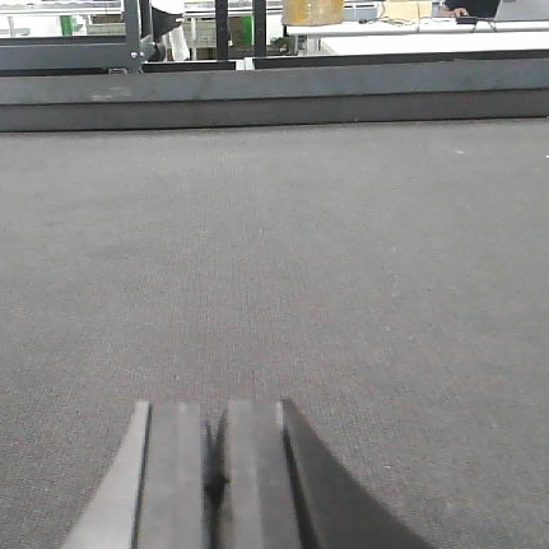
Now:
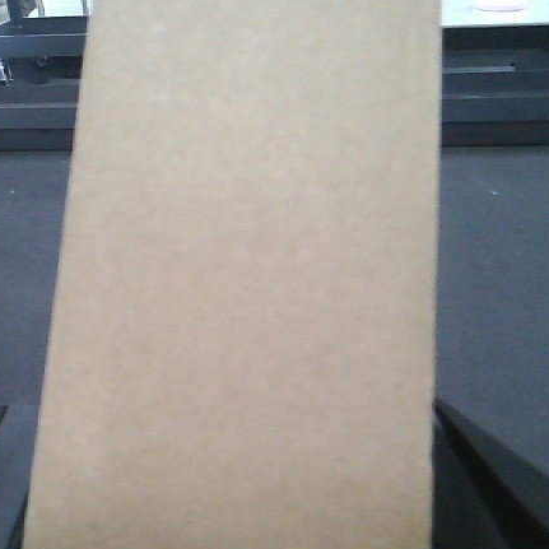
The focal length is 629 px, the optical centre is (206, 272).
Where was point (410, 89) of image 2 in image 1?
out of view
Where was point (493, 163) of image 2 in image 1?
[452, 131]
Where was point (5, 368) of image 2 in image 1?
out of view
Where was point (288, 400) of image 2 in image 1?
out of view
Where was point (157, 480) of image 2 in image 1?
out of view
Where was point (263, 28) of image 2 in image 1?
out of view
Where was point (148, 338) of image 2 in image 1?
out of view
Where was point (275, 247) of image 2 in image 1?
out of view
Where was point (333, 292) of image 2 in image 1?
out of view
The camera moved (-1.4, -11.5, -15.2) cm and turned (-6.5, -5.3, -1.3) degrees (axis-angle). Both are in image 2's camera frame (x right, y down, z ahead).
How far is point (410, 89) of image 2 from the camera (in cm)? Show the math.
In image 1: out of view, so can't triangulate
Depth by eye ≈ 8.4 cm
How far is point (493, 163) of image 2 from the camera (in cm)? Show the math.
In image 1: (452, 131)
Lens distortion: small
Corrected for the turn = (452, 131) rotated by (6.5, 5.3, 1.3) degrees = (536, 53)
Shift in y = 53 - 163 = -110 px
Pixels from centre = 53 - 272 = -219 px
Depth = (focal length * move down - pixels from centre * move ahead) / shift = (629 * (-11.5) - (-219) * (-15.2)) / (-110) = (-7233.5 - 3328.8) / (-110) = -10562.3 / (-110) = 96.0 cm
